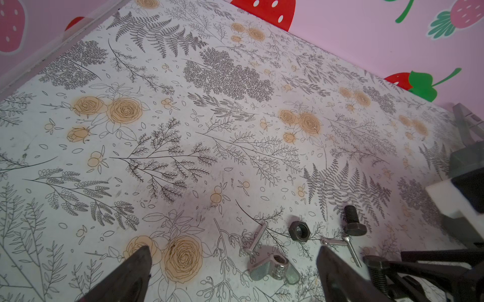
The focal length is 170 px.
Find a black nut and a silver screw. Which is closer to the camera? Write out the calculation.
Black nut: pixel (300, 232), depth ≈ 20.5 cm
Silver screw: pixel (249, 250), depth ≈ 18.0 cm
Compare the depths: 18.0 < 20.5
Answer: silver screw
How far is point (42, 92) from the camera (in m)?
0.206
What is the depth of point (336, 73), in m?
0.379
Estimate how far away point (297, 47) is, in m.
0.387
